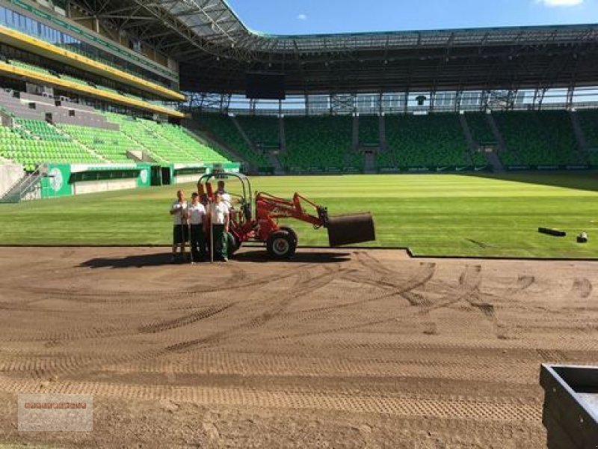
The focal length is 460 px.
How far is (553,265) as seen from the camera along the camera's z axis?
33.3ft

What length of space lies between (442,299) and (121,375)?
519 cm

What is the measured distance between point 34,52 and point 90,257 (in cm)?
3805

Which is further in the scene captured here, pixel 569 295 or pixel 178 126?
pixel 178 126

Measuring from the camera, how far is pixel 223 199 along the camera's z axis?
11.0 meters

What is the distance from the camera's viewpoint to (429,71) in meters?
70.5

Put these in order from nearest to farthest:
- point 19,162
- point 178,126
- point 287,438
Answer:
point 287,438, point 19,162, point 178,126

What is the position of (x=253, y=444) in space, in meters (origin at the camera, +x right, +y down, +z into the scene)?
(-0.37, 1.81, 3.75)

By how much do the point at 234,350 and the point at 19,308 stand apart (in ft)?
13.4

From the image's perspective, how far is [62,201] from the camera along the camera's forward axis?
2502 centimetres

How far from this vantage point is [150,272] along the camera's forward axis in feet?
32.1

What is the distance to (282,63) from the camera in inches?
2670

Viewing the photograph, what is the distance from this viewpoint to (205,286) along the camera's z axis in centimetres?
866

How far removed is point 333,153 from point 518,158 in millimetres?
27865

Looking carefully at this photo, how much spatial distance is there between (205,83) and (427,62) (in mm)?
35328

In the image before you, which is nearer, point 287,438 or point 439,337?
point 287,438

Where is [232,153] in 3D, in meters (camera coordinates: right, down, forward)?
(-10.39, -11.08, 70.81)

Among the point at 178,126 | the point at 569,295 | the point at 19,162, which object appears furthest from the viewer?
the point at 178,126

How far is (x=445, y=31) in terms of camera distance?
57406mm

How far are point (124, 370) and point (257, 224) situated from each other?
21.2ft

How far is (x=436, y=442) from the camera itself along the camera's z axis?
377cm

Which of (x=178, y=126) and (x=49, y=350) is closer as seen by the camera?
(x=49, y=350)

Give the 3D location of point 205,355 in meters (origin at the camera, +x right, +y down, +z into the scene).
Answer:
(-1.14, 1.59, 5.54)
